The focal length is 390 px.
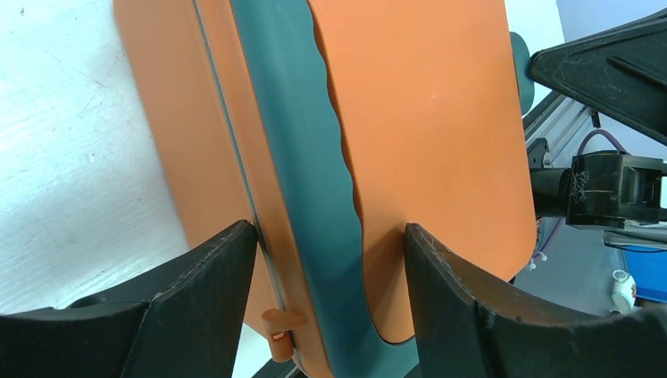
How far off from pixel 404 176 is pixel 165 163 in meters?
0.149

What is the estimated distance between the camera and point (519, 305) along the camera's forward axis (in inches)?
2.78

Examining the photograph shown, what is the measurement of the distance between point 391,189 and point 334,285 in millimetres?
40

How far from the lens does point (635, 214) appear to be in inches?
14.73

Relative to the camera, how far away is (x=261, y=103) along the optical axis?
11.4 cm

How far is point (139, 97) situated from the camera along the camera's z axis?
230 millimetres

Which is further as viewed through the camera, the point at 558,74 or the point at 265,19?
the point at 558,74

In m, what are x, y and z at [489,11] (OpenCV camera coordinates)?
(0.074, -0.084, 0.179)

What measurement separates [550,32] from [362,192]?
58.8 centimetres

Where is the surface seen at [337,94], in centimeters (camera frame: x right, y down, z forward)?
(0.1, -3.1, 12.5)

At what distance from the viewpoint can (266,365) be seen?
288 millimetres

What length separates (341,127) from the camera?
12.6 cm

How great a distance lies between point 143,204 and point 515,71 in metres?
0.223

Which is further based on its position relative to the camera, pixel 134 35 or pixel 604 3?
pixel 604 3

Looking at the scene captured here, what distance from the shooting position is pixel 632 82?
0.186m

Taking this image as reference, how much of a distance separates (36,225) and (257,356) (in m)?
0.164

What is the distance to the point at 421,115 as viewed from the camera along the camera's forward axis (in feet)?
0.493

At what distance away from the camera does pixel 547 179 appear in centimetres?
45.4

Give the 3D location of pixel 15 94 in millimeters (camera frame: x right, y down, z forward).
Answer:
(-161, -48, 196)

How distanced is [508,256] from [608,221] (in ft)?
0.891

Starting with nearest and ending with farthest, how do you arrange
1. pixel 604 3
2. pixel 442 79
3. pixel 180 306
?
pixel 180 306 → pixel 442 79 → pixel 604 3

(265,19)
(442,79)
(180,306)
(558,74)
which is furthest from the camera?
(558,74)
